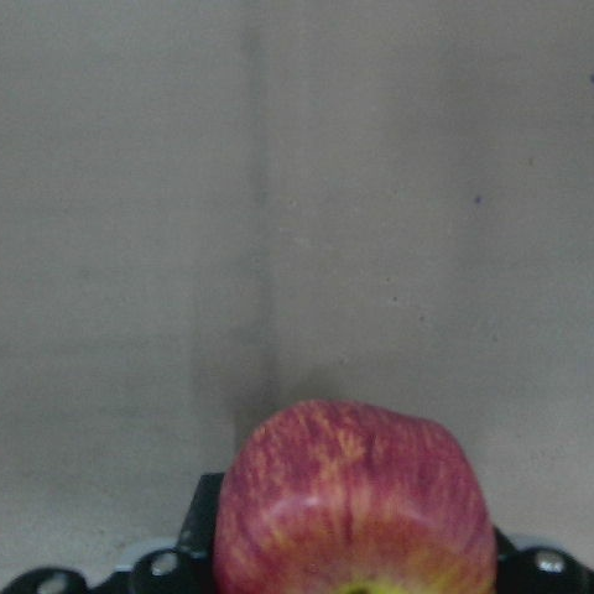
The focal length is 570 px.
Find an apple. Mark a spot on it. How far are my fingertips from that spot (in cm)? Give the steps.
Where the fingertips would meet: pixel (325, 508), depth ≈ 16.0 cm
Apple: pixel (349, 498), depth ≈ 11.0 cm
Forward = object depth - fingertip depth = 11.0 - 16.0 = -5.0 cm
Right of the fingertips ≈ 0.1 cm
Down from the fingertips ≈ -2.1 cm
Total distance = √(forward² + right² + down²) = √((-5.0)² + 0.1² + (-2.1)²) = 5.4 cm
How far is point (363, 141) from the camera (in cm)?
15.9
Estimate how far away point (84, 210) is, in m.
0.16
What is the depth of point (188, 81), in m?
0.15
